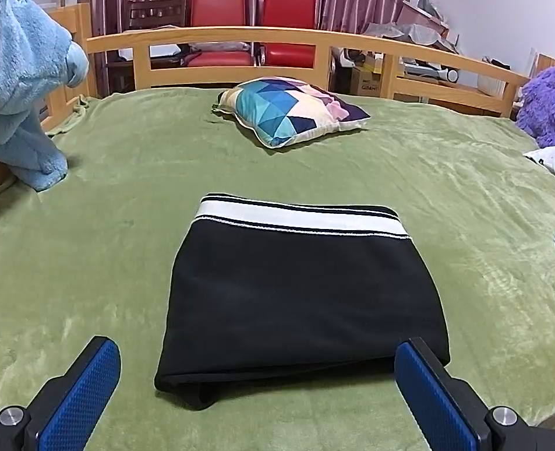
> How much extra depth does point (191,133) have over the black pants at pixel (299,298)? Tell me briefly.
Roughly 20.5 in.
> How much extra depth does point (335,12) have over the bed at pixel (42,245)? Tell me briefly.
Roughly 70.0 in.
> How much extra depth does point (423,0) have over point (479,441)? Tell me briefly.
Roughly 77.8 in.
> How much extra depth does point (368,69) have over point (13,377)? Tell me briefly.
Roughly 64.7 in.
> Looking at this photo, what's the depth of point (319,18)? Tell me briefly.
I'd say 90.2 in.
